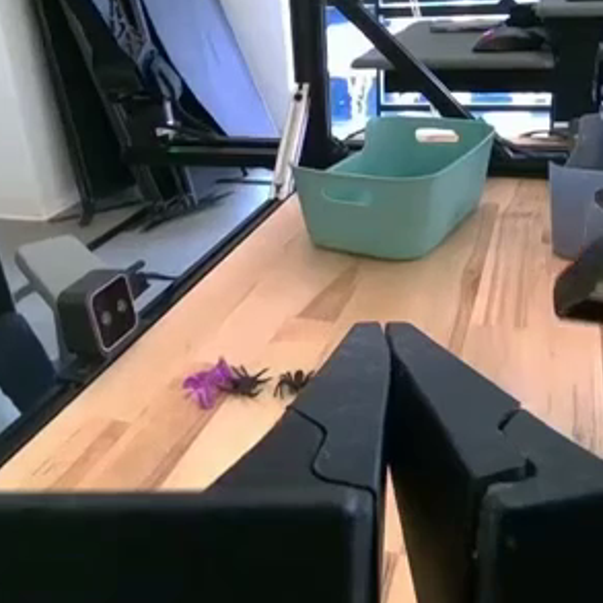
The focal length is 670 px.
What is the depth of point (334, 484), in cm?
5.9
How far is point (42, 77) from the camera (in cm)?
296.1
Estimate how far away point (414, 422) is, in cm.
8.1
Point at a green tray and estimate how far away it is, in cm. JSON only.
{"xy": [385, 204], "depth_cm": 54.5}
